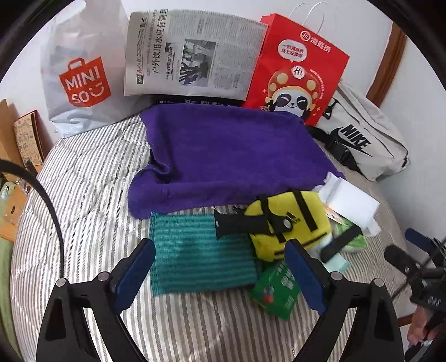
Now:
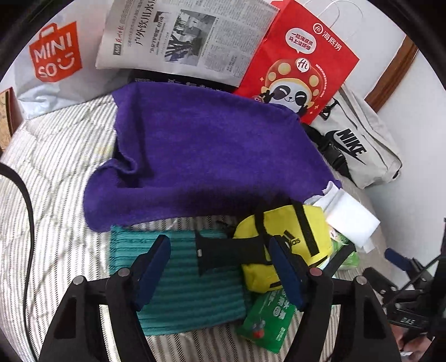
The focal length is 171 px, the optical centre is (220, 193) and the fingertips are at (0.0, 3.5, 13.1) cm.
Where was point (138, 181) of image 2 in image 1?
[170, 181]
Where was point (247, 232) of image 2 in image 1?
[254, 211]
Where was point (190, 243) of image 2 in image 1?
[211, 222]
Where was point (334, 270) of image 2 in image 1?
[337, 248]
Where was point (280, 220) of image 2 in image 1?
[281, 204]
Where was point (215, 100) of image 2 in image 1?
[227, 114]
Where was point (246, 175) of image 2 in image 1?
[257, 171]
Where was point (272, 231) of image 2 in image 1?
[276, 212]
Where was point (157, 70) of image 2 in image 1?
[174, 93]
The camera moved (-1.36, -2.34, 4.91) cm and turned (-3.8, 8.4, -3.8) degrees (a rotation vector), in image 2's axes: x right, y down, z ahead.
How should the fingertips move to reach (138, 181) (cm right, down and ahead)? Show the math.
In image 1: (170, 181)
Lens distortion: small
Corrected for the turn = (170, 181) rotated by (3.8, -8.4, 3.8) degrees = (142, 164)
Disparity in y = 164 - 181 = -17 px
Pixels from centre = 164 - 193 = -29 px
Depth = (focal length * move down - pixels from centre * move ahead) / disparity = (171 * (-2.34) - (-29) * 4.91) / (-17) = (-400.14 - (-142.39)) / (-17) = -257.75 / (-17) = 15.2 cm
Right of the camera ≈ -7.9 cm
Down from the camera ≈ -1.1 cm
From the fingertips = (right, down, depth) - fingertips = (-7.9, -1.1, 15.2) - (0.0, 3.5, 13.1) = (-7.9, -4.6, 2.1) cm
Between the fingers? no
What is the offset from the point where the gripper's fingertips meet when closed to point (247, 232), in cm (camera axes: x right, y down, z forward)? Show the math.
In image 1: (254, 211)
Lens distortion: small
Corrected for the turn = (254, 211) rotated by (3.8, -8.4, 3.8) degrees = (228, 201)
Disparity in y = 201 - 232 = -31 px
Pixels from centre = 201 - 193 = 8 px
Depth = (focal length * move down - pixels from centre * move ahead) / disparity = (171 * (-2.34) - 8 * 4.91) / (-31) = (-400.14 - 39.28) / (-31) = -439.42 / (-31) = 14.2 cm
Right of the camera = (x - centre x) * depth / focal length = (247 - 220) * 14.2 / 171 = 2.2 cm
Down from the camera = (y - centre y) * depth / focal length = (232 - 193) * 14.2 / 171 = 3.2 cm
From the fingertips = (right, down, depth) - fingertips = (2.2, 3.2, 14.2) - (0.0, 3.5, 13.1) = (2.2, -0.3, 1.1) cm
Between the fingers? maybe
